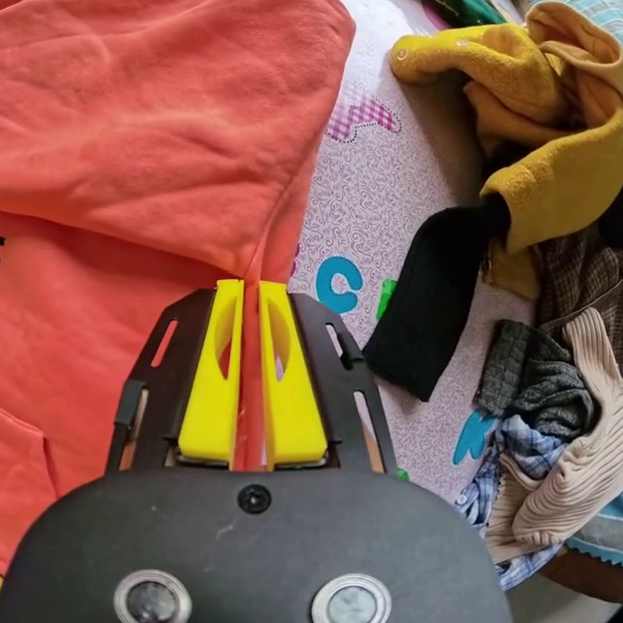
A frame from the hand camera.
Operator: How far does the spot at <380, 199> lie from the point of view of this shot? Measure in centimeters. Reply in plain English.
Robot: Roughly 26.8 cm.
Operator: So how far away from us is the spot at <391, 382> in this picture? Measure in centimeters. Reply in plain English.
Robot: It's 28.4 cm away.
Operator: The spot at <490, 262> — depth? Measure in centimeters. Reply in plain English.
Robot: It's about 34.3 cm away.
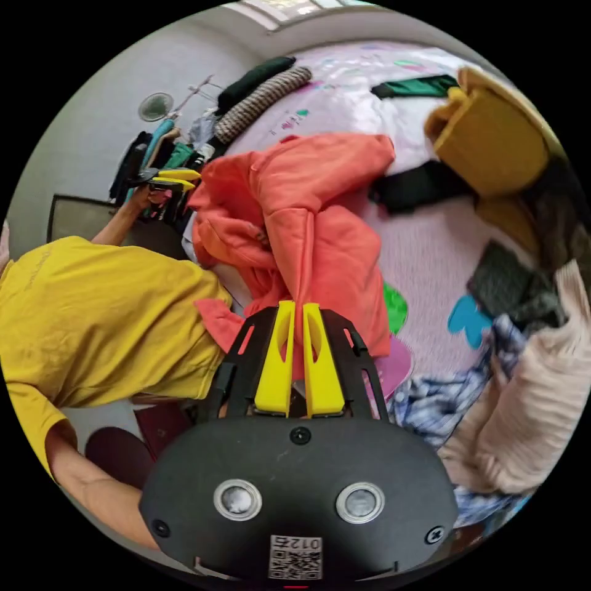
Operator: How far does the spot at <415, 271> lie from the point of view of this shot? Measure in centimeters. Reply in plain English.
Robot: Roughly 29.5 cm.
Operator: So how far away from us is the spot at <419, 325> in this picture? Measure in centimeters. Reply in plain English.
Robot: It's 28.1 cm away.
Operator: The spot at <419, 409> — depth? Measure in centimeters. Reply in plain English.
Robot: It's about 22.4 cm away.
